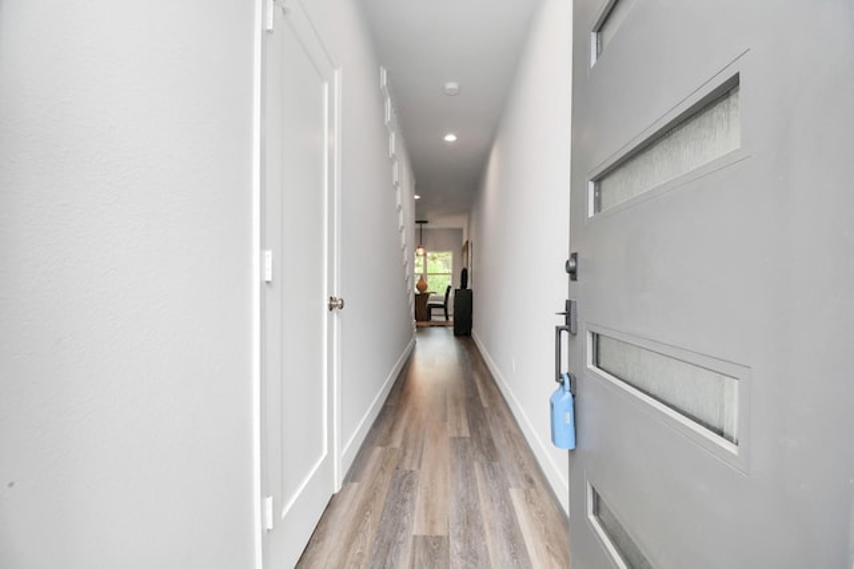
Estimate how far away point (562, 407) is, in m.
1.14
